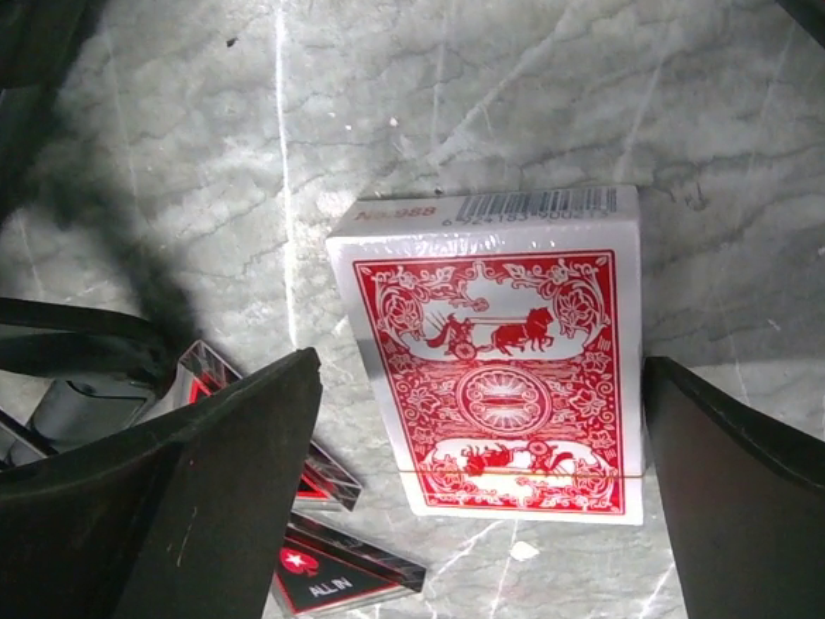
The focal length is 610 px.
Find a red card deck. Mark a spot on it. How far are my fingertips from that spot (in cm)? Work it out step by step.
Where the fingertips would meet: pixel (478, 364), depth ~ 14.9 cm
Red card deck: pixel (488, 279), depth ~ 12.4 cm
Forward = object depth - fingertip depth = 12.4 - 14.9 = -2.5 cm
Right of the fingertips ~ 0.3 cm
Down from the fingertips ~ -2.0 cm
Distance = sqrt(forward**2 + right**2 + down**2) = sqrt((-2.5)**2 + 0.3**2 + (-2.0)**2) = 3.2 cm
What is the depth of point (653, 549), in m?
0.196
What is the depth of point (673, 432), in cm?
12.0
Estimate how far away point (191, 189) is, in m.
0.149
